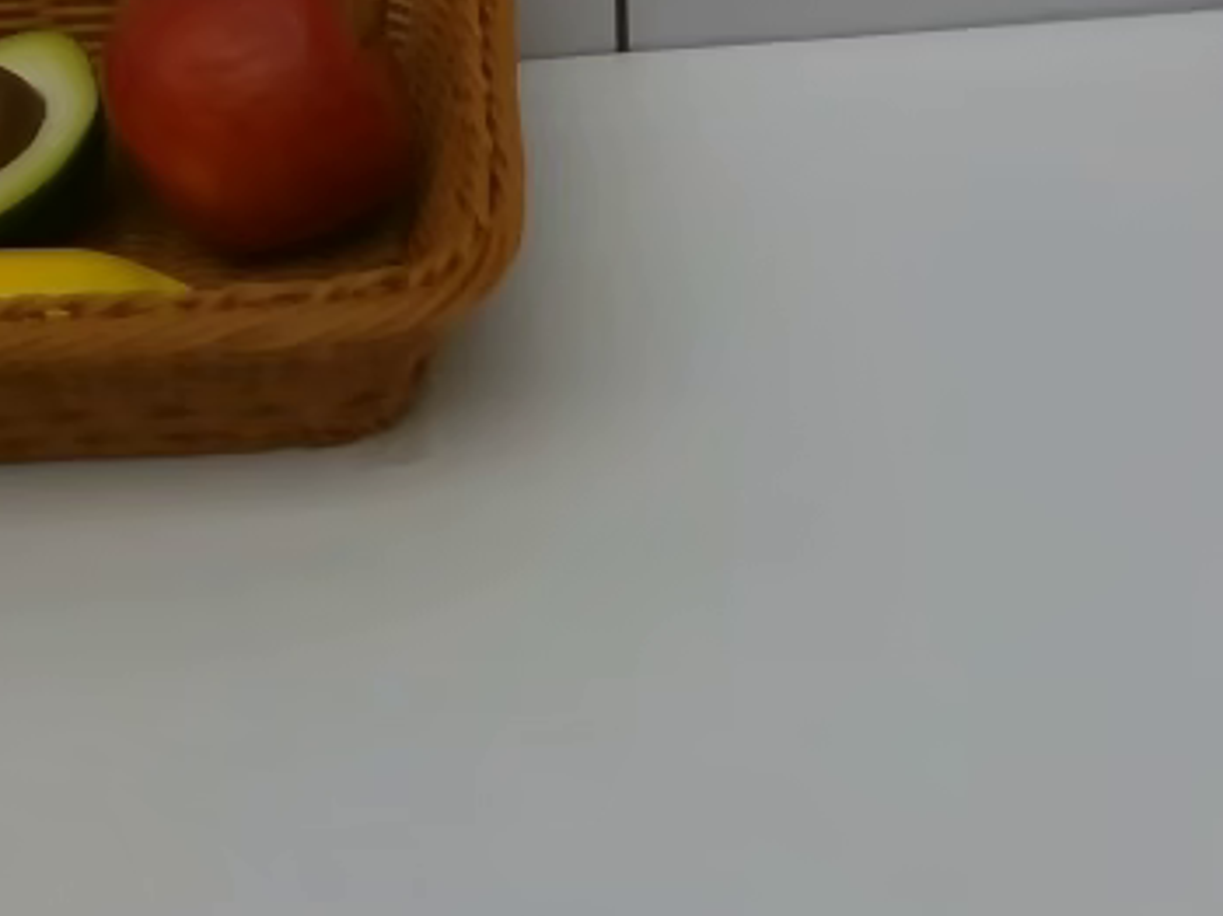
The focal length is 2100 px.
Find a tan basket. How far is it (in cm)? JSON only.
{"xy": [305, 351], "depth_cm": 48.7}
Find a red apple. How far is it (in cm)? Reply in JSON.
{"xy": [260, 117], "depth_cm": 53.3}
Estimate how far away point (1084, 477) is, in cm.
52.4
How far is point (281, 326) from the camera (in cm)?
48.2
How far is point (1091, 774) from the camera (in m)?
0.460
